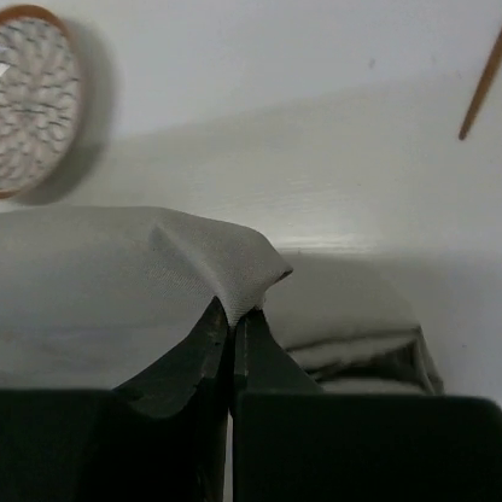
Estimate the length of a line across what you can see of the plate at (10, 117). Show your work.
Physical span ≈ 20.2 cm
Edges: (10, 7), (10, 196)
Apparent span = 196 - 7 = 189 px
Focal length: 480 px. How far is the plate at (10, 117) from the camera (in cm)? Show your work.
Distance from the camera = focal length * physical span / apparent span = 480 * 20.2 / 189 = 51.3 cm
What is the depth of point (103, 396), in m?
0.035
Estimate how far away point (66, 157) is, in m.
0.482
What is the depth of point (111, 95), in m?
0.467
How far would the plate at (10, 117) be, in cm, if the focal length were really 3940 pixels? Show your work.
Distance from the camera = focal length * physical span / apparent span = 3940 * 20.2 / 189 = 421.1 cm
